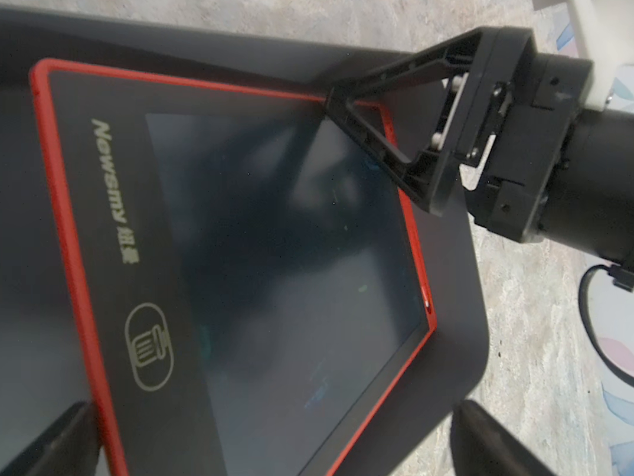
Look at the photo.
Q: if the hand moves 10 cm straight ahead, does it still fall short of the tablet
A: no
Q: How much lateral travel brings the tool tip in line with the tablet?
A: left 1.2 cm
